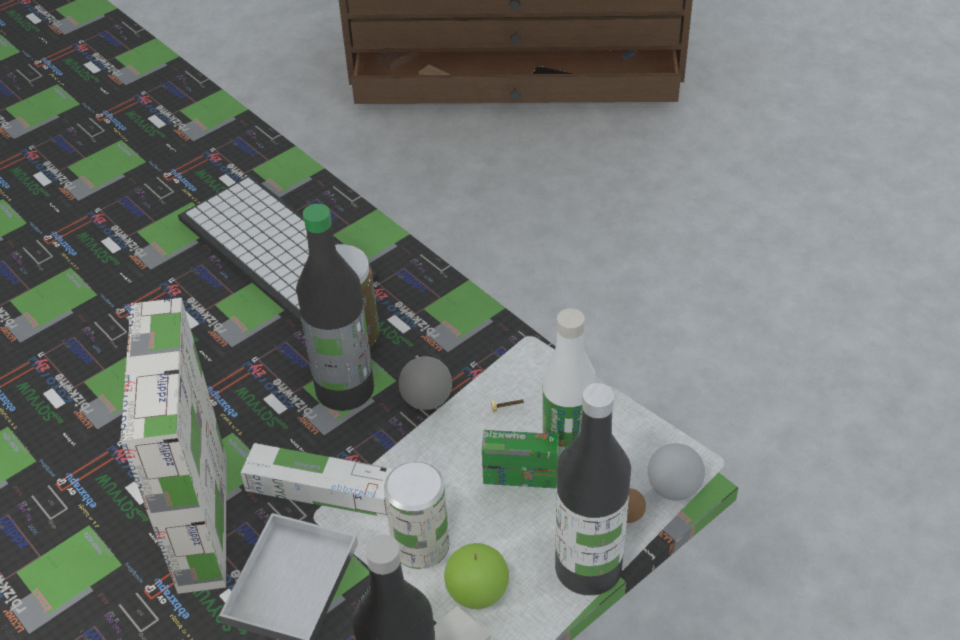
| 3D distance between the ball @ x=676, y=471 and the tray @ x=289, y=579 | 0.46 m |
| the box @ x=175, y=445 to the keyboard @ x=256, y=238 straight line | 0.61 m |
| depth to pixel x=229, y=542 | 1.49 m |
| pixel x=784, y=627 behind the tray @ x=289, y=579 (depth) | 0.79 m |
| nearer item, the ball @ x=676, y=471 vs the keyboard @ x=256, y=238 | the ball |
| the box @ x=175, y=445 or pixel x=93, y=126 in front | the box @ x=175, y=445 |
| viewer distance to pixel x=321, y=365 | 1.57 m |
